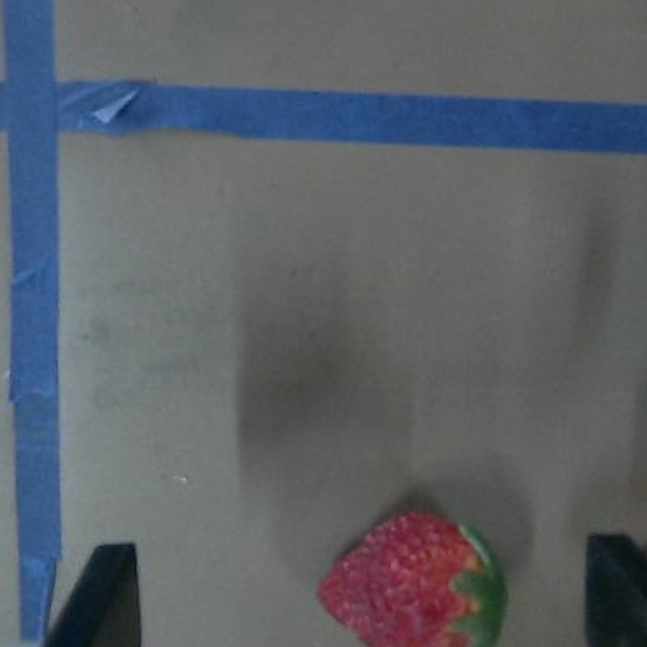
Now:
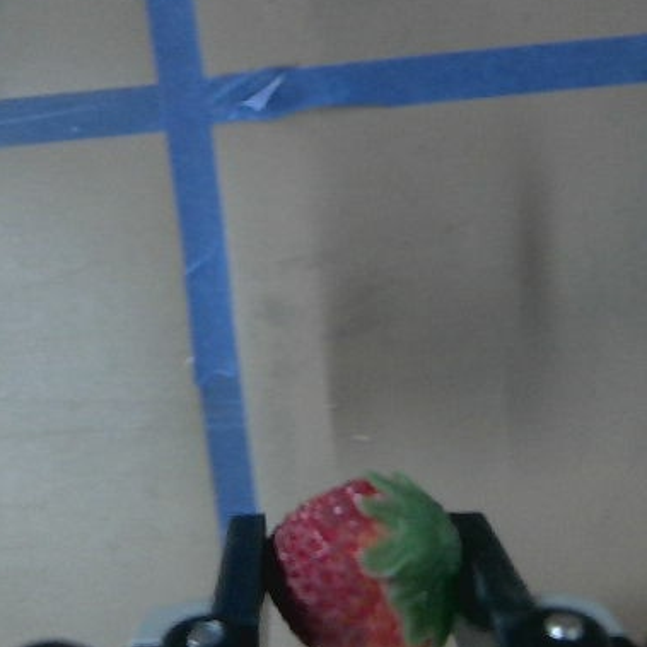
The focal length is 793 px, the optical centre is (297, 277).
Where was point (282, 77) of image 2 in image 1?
[136, 92]
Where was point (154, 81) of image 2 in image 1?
[2, 77]
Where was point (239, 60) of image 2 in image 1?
[93, 68]
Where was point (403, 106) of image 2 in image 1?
[259, 139]
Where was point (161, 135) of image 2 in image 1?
[2, 135]
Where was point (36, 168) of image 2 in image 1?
out of view
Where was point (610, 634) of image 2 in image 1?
on the gripper
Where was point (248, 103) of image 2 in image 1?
[97, 114]
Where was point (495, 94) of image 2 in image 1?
[355, 140]
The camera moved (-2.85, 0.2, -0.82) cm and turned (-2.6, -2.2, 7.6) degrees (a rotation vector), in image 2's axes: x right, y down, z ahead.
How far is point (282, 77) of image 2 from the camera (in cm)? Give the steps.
Match in image 1: (136, 92)
Lens distortion: small
With the camera's turn undone = (136, 92) rotated by (2.6, 2.2, -7.6) degrees = (140, 76)
Shift in x = 140 − 282 = -142 px
Pixels from centre = 140 − 297 = -157 px
Depth = (focal length × move right − pixels from centre × move ahead) / shift = (793 × (-2.85) − (-157) × (-0.82)) / (-142) = (-2260.05 − 128.74) / (-142) = -2388.79 / (-142) = 16.8 cm
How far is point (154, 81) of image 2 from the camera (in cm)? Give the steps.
Match in image 1: (2, 77)
Lens distortion: small
With the camera's turn undone = (2, 77) rotated by (2.6, 2.2, -7.6) degrees = (7, 80)
Shift in x = 7 − 154 = -147 px
Pixels from centre = 7 − 297 = -290 px
Depth = (focal length × move right − pixels from centre × move ahead) / shift = (793 × (-2.85) − (-290) × (-0.82)) / (-147) = (-2260.05 − 237.8) / (-147) = -2497.85 / (-147) = 17.0 cm
